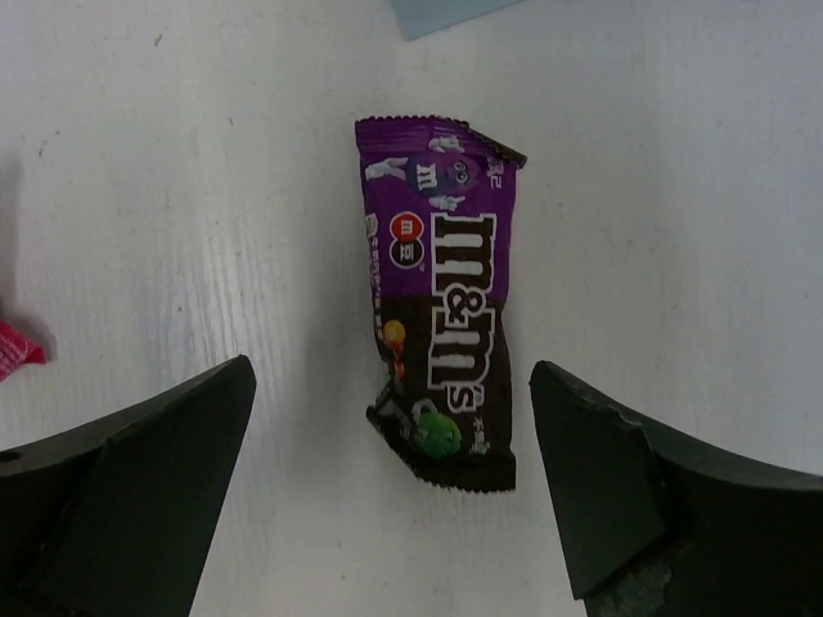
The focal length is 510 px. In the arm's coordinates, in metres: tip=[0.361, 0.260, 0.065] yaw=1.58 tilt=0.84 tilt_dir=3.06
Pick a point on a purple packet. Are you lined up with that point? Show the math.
Purple packet: pixel (437, 334)
Where the gripper would land if it went straight down: (387, 361)
Gap right in the picture ≈ 0.017 m
Gap up in the picture ≈ 0.010 m
Picture right, in the arm's axes = (cos(yaw), sin(yaw)) = (cos(1.58), sin(1.58)) = (-0.009, 1.000)
Picture up, in the arm's axes = (-sin(yaw), cos(yaw)) = (-1.000, -0.009)
Move = gap right × picture right + gap up × picture up = 0.017 × (-0.009, 1.000) + 0.010 × (-1.000, -0.009) = (-0.010, 0.017) m
Goal = tip + move = (0.361, 0.260) + (-0.010, 0.017) = (0.351, 0.277) m
Distance to move = √((-0.010)² + 0.017²) = 0.01972 m
Lined up (within 0.02 m)? 0.01972 < 0.02, so yes
